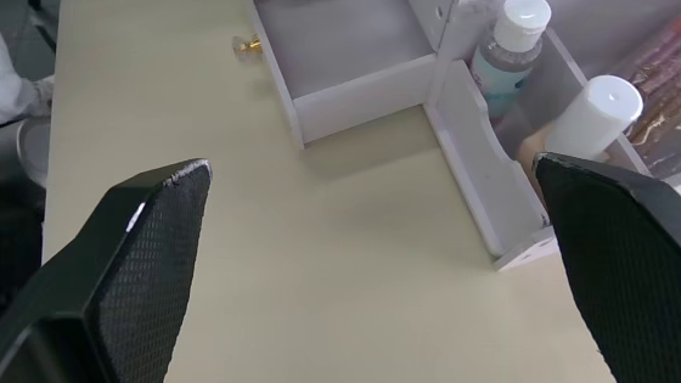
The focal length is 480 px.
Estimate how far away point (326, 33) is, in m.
0.343
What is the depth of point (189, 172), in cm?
8.8
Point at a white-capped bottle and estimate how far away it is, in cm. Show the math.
Pixel: (505, 57)
Opposite edges: (485, 40), (531, 66)
Apparent span = sqrt((531 - 485)**2 + (66 - 40)**2) = 53 px
Physical span ~ 2.7 cm
Distance = focal length * physical span / apparent span = 480 * 2.7 / 53 = 24.5 cm
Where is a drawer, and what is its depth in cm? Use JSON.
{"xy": [350, 57], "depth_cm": 33.3}
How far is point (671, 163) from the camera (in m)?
0.251
